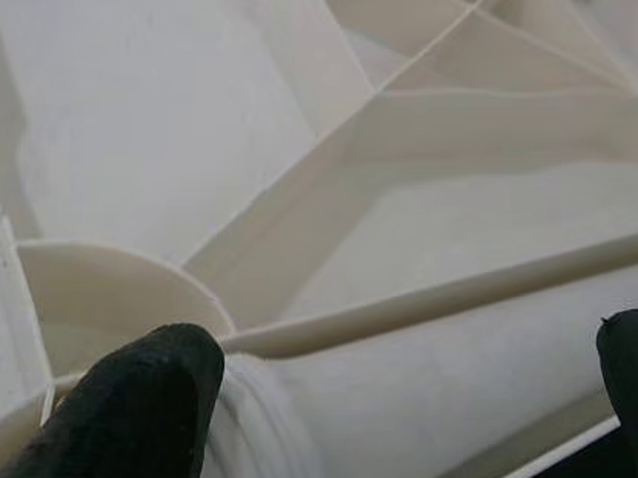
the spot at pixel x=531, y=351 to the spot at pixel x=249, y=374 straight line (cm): 6.7
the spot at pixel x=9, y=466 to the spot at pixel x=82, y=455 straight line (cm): 0.7
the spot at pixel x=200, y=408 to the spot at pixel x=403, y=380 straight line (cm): 4.8
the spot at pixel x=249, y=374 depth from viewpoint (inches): 4.2
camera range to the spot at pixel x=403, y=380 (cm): 12.3
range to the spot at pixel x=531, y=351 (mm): 137
